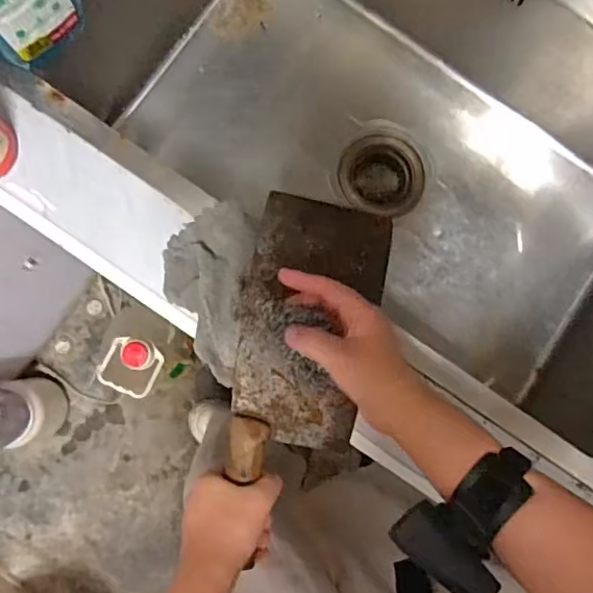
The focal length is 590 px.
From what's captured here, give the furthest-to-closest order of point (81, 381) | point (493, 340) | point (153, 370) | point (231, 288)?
point (81, 381), point (153, 370), point (493, 340), point (231, 288)

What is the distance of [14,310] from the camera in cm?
102.7

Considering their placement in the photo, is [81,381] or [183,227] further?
[81,381]

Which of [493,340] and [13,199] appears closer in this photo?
[13,199]

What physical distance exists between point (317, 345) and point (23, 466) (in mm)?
1015

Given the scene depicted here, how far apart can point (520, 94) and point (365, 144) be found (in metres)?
0.214

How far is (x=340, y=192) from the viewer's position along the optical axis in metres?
0.737

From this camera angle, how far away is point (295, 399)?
0.516 m

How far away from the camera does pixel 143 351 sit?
0.967 meters

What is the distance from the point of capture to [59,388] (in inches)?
48.46

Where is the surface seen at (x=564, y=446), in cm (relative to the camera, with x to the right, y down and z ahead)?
(24.5, 13.7, 52.8)

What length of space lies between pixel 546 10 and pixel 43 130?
53.3 centimetres

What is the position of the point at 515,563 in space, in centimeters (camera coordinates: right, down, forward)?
(13.5, 16.4, 35.6)

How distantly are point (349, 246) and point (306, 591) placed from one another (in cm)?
31.7

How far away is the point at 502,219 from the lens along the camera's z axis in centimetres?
73.8

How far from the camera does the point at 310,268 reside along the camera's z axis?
525 mm

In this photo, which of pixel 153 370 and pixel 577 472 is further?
pixel 153 370

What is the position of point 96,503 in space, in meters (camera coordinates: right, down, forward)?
(-0.405, 0.423, 1.227)

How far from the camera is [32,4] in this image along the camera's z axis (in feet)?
1.560

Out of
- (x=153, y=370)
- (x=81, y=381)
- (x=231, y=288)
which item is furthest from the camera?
(x=81, y=381)

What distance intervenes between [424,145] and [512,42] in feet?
0.519

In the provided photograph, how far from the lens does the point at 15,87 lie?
0.538m

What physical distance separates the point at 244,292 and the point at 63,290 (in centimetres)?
71.5
